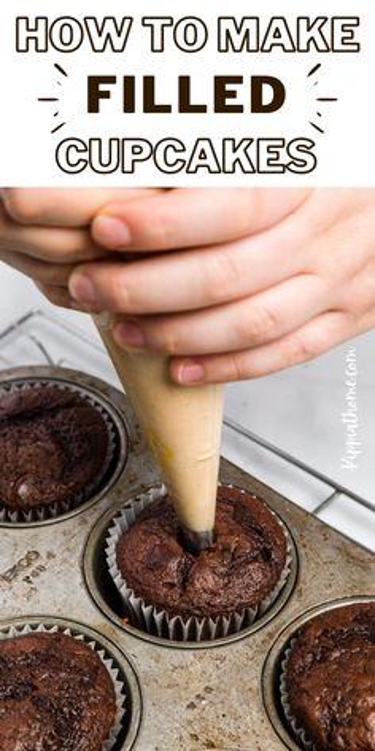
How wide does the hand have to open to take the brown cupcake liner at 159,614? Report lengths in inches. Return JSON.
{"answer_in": 2.6}
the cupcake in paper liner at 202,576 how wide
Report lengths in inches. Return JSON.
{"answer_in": 2.8}
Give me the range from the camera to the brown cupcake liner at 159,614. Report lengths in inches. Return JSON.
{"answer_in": 23.2}
